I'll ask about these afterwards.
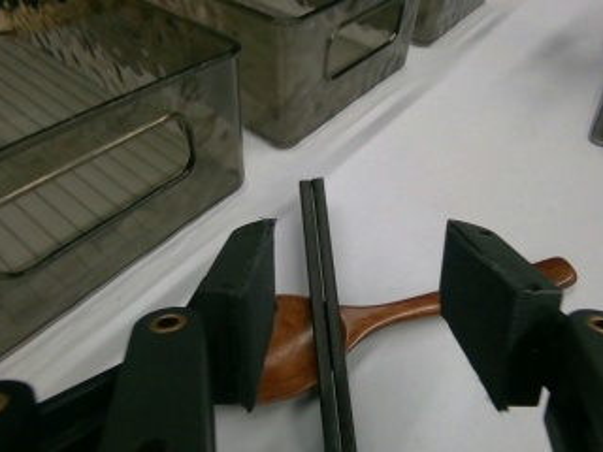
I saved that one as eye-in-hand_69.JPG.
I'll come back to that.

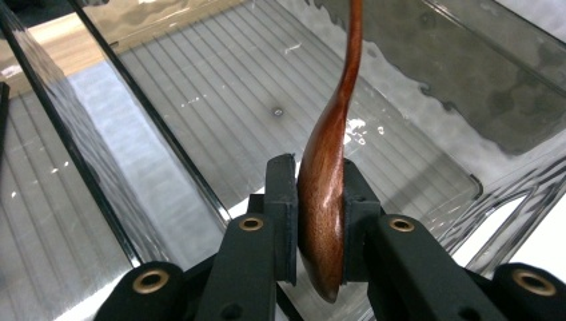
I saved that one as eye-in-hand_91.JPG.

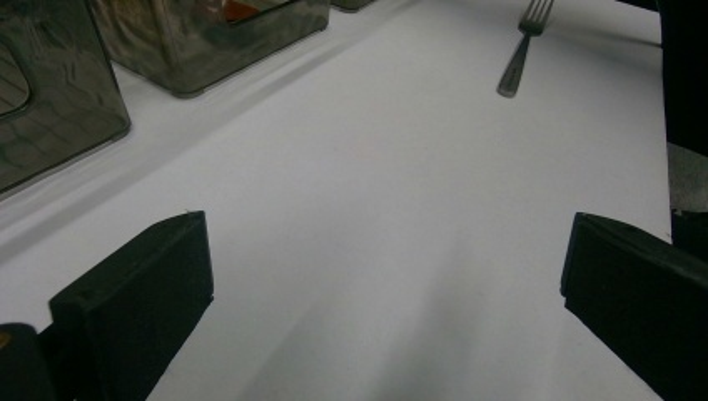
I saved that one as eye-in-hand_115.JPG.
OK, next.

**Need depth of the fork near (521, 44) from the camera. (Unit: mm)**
321

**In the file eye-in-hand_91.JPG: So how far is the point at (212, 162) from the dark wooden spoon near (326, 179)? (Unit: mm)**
120

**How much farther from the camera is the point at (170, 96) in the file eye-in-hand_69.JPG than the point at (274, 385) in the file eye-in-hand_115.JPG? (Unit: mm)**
37

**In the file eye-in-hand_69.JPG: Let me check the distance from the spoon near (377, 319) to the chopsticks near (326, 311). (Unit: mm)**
22

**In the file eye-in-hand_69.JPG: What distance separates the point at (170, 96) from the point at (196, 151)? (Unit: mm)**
32

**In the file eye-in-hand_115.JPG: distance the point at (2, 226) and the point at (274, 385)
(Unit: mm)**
127

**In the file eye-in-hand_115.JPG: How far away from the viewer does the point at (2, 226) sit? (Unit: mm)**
144

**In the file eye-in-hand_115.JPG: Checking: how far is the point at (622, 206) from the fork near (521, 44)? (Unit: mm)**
187

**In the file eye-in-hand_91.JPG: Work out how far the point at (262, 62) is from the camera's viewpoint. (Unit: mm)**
225

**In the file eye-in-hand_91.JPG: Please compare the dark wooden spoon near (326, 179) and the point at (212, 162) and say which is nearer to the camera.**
dark wooden spoon near (326, 179)

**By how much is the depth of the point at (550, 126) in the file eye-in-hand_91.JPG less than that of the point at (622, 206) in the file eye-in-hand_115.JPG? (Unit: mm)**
60

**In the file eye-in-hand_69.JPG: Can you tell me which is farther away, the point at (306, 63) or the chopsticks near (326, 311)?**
point at (306, 63)

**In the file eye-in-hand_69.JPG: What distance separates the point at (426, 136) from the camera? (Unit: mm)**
265

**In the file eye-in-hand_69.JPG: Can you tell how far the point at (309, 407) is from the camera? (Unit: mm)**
156

